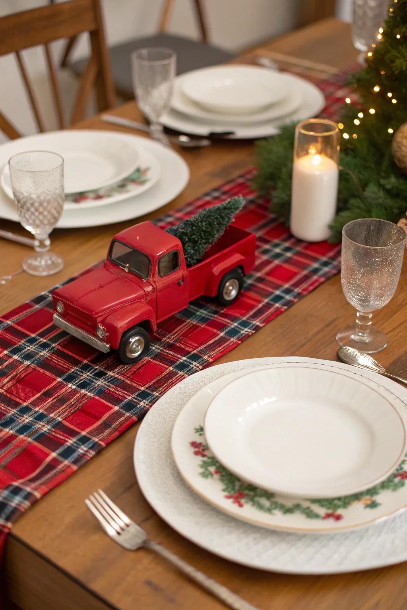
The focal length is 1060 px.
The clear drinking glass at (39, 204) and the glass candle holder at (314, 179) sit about 0.4 metres from each other.
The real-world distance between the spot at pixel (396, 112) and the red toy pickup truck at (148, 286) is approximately 0.5 metres.
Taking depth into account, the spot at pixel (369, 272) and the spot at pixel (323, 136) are 0.3 metres apart.
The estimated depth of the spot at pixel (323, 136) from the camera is 1.5 metres.
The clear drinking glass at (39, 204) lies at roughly 1.4 metres from the camera.
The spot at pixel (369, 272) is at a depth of 1.2 metres.
